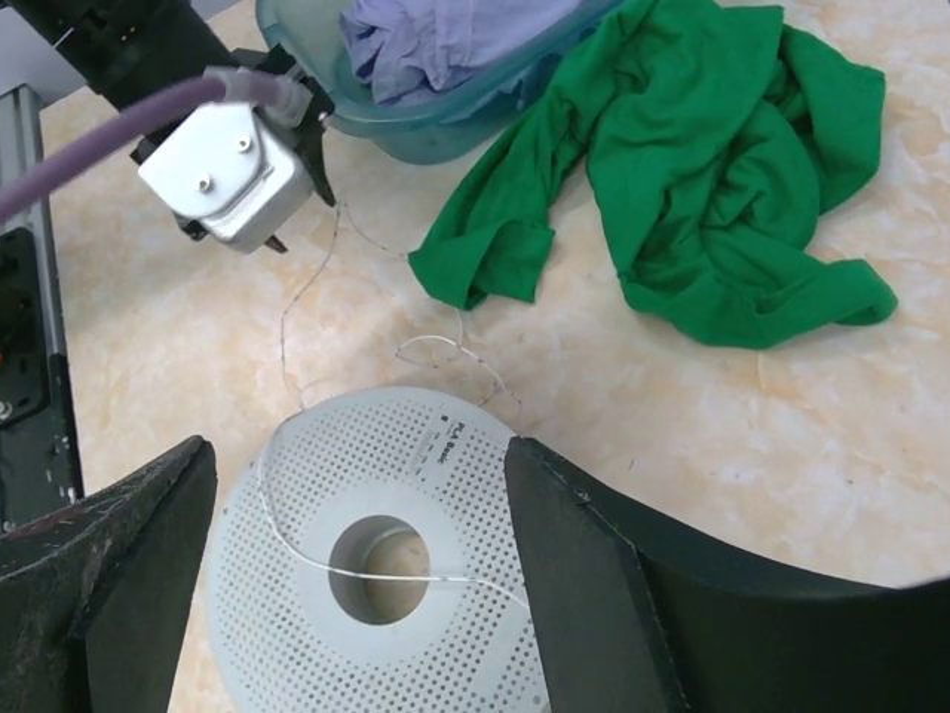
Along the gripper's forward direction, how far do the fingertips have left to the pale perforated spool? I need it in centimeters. 10.5
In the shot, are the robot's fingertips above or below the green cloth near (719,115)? Below
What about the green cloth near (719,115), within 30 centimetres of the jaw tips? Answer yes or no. No
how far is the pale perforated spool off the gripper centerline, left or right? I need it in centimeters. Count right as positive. -1.0
